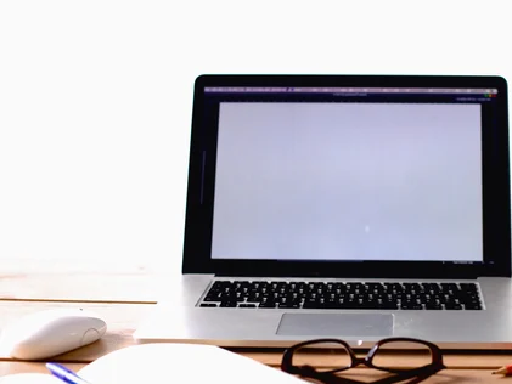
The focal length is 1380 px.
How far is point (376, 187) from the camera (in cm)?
146.5
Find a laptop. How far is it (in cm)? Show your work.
Position in the image: (347, 216)
Endpoints: (186, 224), (507, 205)
Apparent size = sqrt((507 - 186)**2 + (224 - 205)**2) = 322 px
Real size ~ 34.1 cm
Depth = focal length * real size / apparent size = 1380 * 34.1 / 322 = 146.1 cm
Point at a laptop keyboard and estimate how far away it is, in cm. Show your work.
Position in the image: (343, 295)
Endpoints: (207, 295), (479, 295)
Apparent size = 479 - 207 = 272 px
Real size ~ 27.5 cm
Depth = focal length * real size / apparent size = 1380 * 27.5 / 272 = 139.5 cm
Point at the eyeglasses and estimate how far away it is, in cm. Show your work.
Position in the image: (375, 359)
Endpoints: (281, 361), (445, 366)
Apparent size = sqrt((445 - 281)**2 + (366 - 361)**2) = 164 px
Real size ~ 14.9 cm
Depth = focal length * real size / apparent size = 1380 * 14.9 / 164 = 125.4 cm
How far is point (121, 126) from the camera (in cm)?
173.2
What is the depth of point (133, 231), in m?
1.762
